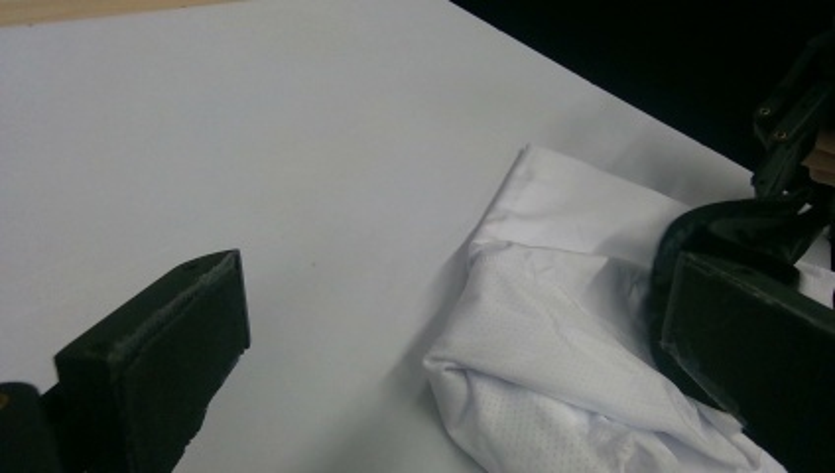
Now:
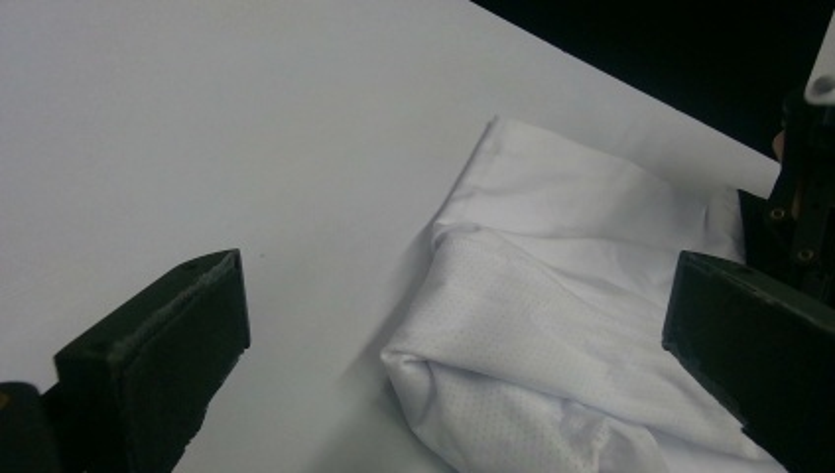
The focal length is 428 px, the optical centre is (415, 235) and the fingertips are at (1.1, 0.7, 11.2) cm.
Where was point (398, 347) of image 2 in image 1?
[439, 355]
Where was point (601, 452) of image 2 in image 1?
[627, 464]
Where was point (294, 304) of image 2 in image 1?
[341, 310]
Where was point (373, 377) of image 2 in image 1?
[414, 382]
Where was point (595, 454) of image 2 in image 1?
[621, 465]
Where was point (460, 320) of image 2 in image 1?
[495, 331]
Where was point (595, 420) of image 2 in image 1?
[621, 434]
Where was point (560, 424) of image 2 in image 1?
[587, 436]
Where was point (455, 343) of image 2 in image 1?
[491, 353]
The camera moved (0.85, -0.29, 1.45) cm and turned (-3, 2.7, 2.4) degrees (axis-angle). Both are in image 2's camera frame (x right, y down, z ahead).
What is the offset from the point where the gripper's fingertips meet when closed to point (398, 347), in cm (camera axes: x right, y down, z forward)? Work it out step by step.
Match in image 1: (439, 355)
Lens distortion: small
Corrected for the turn = (439, 355) rotated by (3, -2.7, -2.4) degrees = (423, 330)
Parallax in x = 423 − 398 = 25 px
Pixels from centre = 423 − 415 = 8 px
Depth = (focal length × move right − pixels from centre × move ahead) ÷ parallax = (428 × 0.85 − 8 × 1.45) ÷ 25 = (363.8 − 11.6) ÷ 25 = 352.2 ÷ 25 = 14.1 cm
Right of the camera = (x − centre x) × depth ÷ focal length = (398 − 415) × 14.1 ÷ 428 = -0.6 cm
Down from the camera = (y − centre y) × depth ÷ focal length = (347 − 235) × 14.1 ÷ 428 = 3.7 cm
Offset = (right, down, depth) − fingertips = (-0.6, 3.7, 14.1) − (1.1, 0.7, 11.2) = (-1.7, 3.0, 2.9) cm
Would the fingertips close on that exact spot? no
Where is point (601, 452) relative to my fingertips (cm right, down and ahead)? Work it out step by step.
Match in image 1: (627, 464)
Lens distortion: small
Corrected for the turn = (627, 464) rotated by (3, -2.7, -2.4) degrees = (606, 423)
Parallax in y = 423 − 452 = -29 px
Pixels from centre = 423 − 235 = 188 px
Depth = (focal length × move down − pixels from centre × move ahead) ÷ parallax = (428 × (-0.29) − 188 × 1.45) ÷ (-29) = (-124.12 − 272.6) ÷ (-29) = -396.72 ÷ (-29) = 13.7 cm
Right of the camera = (x − centre x) × depth ÷ focal length = (601 − 415) × 13.7 ÷ 428 = 6.0 cm
Down from the camera = (y − centre y) × depth ÷ focal length = (452 − 235) × 13.7 ÷ 428 = 6.9 cm
Offset = (right, down, depth) − fingertips = (6.0, 6.9, 13.7) − (1.1, 0.7, 11.2) = (4.9, 6.2, 2.5) cm
Would the fingertips close on that exact spot? no
